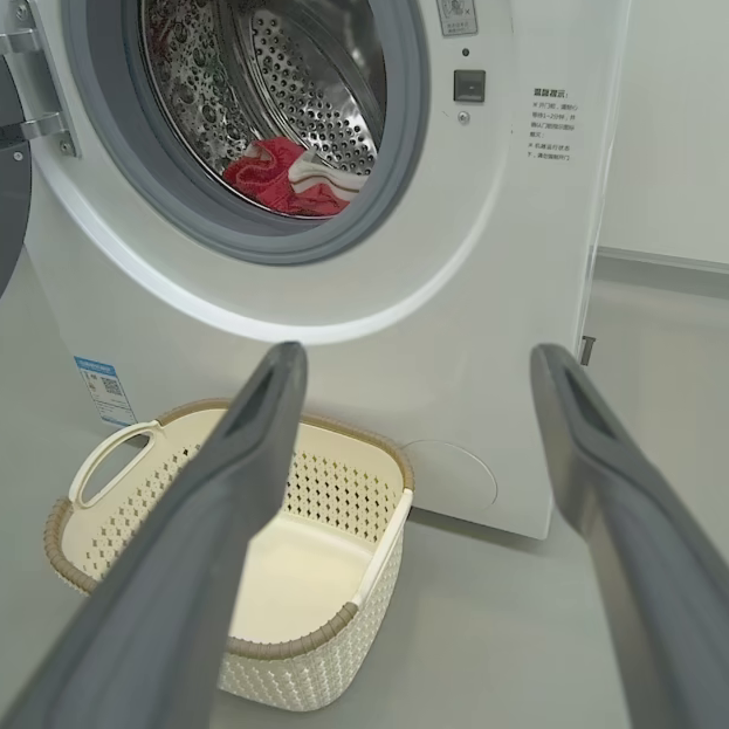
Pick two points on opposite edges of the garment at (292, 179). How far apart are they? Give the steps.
Actual size ≈ 6.2 cm
Endpoints: (277, 210), (306, 152)
Size in pixels = √((306 - 277)² + (210 - 152)²) = 65 px
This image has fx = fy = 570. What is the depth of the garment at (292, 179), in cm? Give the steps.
Depth = focal length × actual size / size in pixels = 570 × 6.2 / 65 = 54.4 cm
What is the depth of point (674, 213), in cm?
91.7
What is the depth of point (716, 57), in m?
0.780
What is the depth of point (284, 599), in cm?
54.5
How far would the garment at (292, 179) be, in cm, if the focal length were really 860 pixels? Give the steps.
Depth = focal length × actual size / size in pixels = 860 × 6.2 / 65 = 82.0 cm
